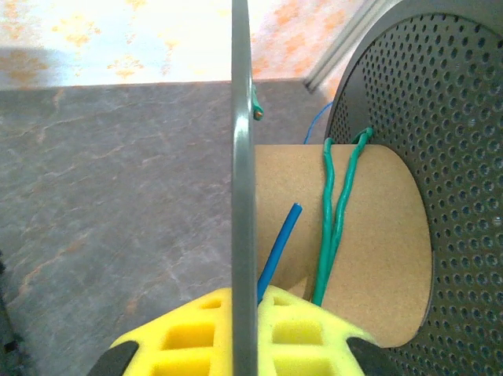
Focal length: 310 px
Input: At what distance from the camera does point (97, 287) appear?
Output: Roughly 36.0cm from the viewpoint.
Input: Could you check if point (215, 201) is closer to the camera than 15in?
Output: No
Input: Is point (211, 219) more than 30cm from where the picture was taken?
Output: Yes
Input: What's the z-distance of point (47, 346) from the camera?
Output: I'd say 31.4cm.
